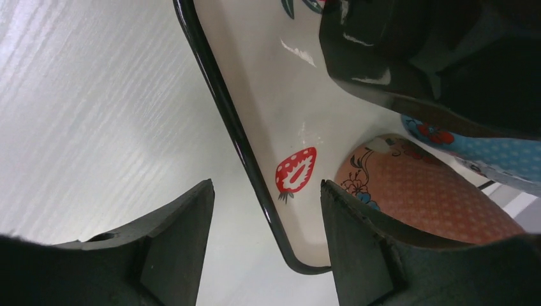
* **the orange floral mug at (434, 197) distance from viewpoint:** 15.5 centimeters
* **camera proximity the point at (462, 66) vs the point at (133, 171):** the point at (462, 66)
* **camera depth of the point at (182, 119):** 15.5 centimeters
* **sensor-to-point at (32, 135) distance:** 13.4 centimeters
